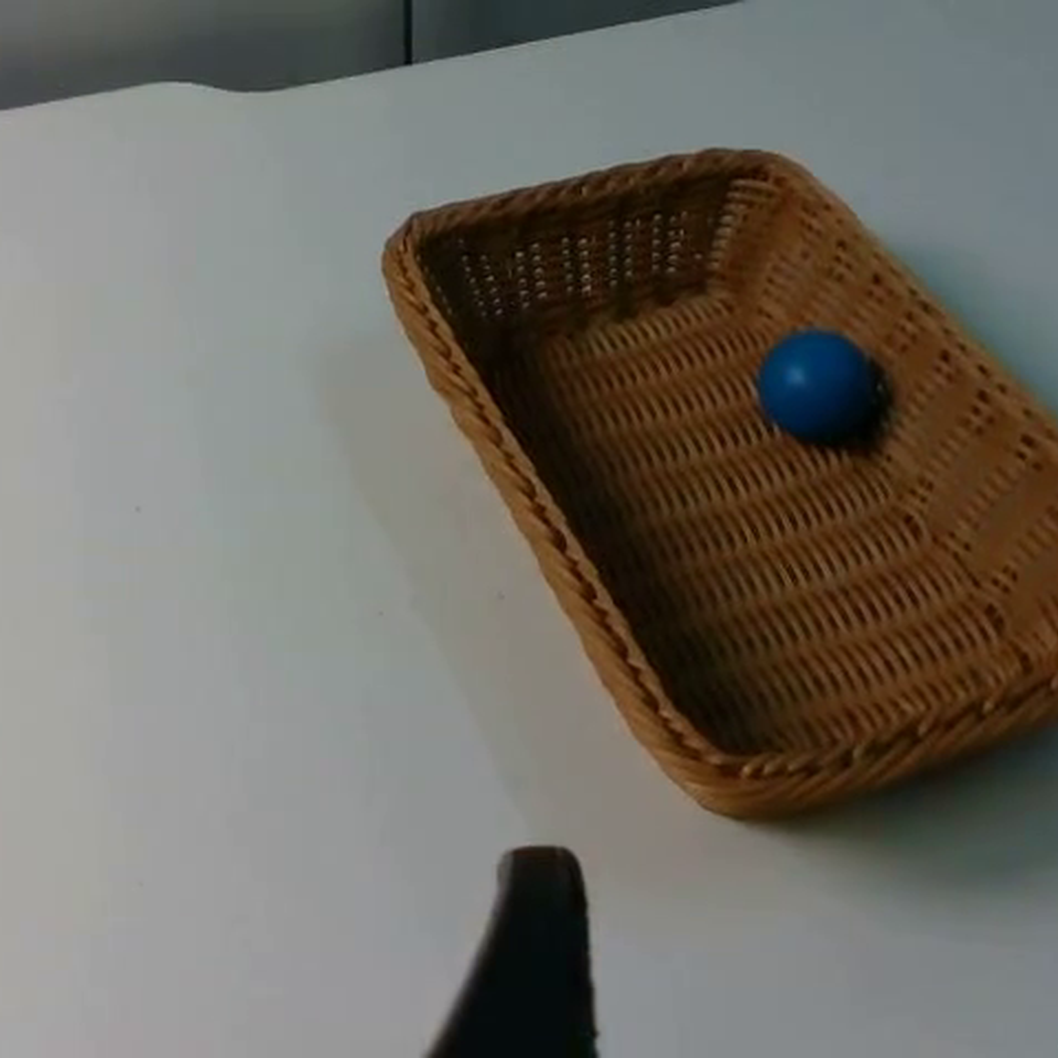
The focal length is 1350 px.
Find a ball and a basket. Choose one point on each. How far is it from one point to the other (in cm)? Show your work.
Ball: at (816, 386), depth: about 53.1 cm
Basket: at (779, 477), depth: about 54.3 cm
Difference in the image plane: about 3.7 cm
Depth difference = 54.3 - 53.1 = 1.2 cm
Distance = sqrt(difference in the image plane^2 + depth difference^2) = sqrt(3.7^2 + 1.2^2) = 3.9 cm
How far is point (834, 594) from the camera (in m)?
0.503
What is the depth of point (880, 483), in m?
0.541
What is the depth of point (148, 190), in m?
0.683
